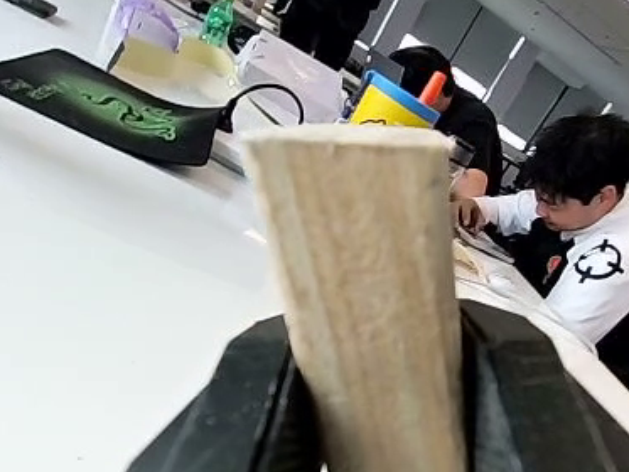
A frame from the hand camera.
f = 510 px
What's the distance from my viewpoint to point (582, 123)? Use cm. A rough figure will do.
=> Around 98 centimeters.
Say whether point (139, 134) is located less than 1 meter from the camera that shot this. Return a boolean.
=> True
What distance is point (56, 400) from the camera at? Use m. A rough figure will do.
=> Around 0.27 meters.
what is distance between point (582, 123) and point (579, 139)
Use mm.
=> Around 37 millimeters.
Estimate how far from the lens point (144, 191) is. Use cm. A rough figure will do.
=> Around 53 centimeters.
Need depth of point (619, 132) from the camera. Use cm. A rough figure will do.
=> Around 95 centimeters.
